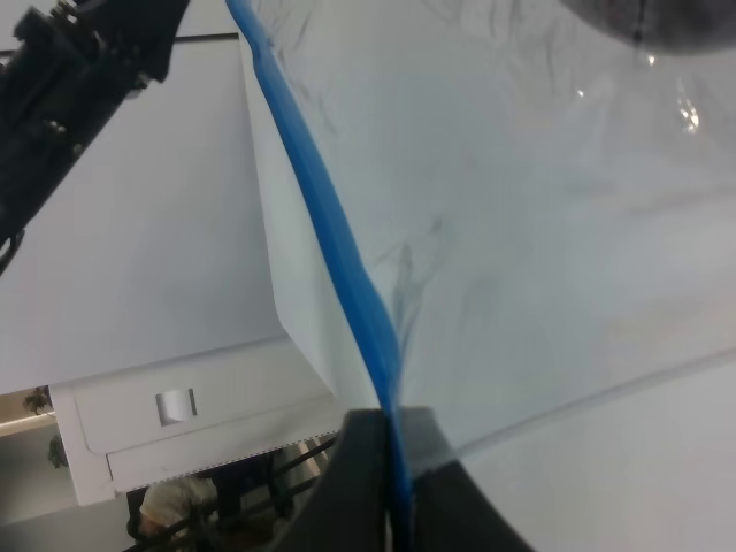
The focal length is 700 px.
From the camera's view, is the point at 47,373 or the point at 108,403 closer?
the point at 47,373

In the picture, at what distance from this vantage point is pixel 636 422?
27.7 cm

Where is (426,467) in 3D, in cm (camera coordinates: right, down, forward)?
(0.7, 2.6, 9.5)

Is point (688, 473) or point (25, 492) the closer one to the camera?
point (688, 473)

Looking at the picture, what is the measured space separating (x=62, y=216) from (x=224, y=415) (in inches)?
26.01

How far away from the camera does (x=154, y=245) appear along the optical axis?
80.7 centimetres

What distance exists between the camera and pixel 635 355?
0.28 metres

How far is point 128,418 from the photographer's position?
1.27m

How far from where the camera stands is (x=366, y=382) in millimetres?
566

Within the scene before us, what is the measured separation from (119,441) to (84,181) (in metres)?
0.68

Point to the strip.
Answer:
(327, 220)

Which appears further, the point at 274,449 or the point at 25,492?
the point at 25,492

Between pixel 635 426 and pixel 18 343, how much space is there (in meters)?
0.73

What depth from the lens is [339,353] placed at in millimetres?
617

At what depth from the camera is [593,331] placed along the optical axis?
0.29 metres

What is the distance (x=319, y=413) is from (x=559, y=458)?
1105 millimetres

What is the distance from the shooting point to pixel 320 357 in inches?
26.76

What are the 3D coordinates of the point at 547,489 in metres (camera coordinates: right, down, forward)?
(0.085, 0.101, 0.338)
